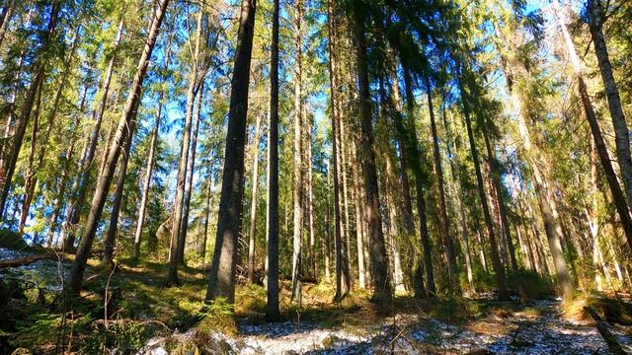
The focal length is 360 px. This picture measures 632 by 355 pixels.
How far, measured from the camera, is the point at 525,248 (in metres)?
35.2

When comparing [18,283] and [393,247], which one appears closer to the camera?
[18,283]

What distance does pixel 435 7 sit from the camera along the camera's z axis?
8.66 meters

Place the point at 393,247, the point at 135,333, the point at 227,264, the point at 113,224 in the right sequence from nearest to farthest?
the point at 135,333 < the point at 227,264 < the point at 393,247 < the point at 113,224

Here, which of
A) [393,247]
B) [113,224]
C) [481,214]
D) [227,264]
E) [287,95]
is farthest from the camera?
[481,214]

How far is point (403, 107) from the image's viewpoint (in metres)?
14.7

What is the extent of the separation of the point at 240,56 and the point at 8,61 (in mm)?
8030

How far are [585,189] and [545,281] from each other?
291 inches

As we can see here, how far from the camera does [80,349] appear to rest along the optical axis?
11.2 feet

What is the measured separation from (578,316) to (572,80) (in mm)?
7154

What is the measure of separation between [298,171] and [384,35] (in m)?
6.08

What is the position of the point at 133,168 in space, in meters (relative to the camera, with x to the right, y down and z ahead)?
(-11.22, -0.58, 22.11)

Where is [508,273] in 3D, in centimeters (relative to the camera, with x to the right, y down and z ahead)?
(1140, 571, 2130)

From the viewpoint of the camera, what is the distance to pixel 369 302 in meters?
9.86

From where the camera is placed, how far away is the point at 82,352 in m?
3.43

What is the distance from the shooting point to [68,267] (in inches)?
467

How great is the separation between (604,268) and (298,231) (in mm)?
19023

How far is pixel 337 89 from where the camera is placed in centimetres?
1385

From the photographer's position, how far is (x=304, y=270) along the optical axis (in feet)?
96.3

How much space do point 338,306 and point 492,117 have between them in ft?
38.4

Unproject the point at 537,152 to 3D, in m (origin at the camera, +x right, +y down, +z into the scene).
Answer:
(7.99, -0.91, 12.93)

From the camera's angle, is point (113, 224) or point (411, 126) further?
point (113, 224)

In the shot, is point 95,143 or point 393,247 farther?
point 95,143
